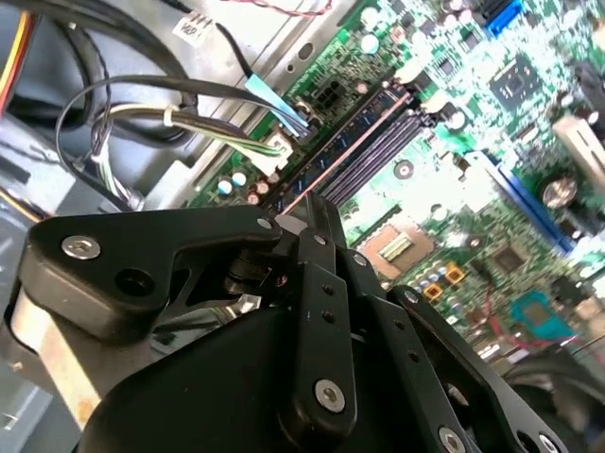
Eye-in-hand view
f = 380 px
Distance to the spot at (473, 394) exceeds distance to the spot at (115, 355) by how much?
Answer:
2.6 cm
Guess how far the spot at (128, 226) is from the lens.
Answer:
8.0 cm
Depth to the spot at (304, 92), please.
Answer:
19.6 cm
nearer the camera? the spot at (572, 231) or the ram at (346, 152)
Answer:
The ram at (346, 152)
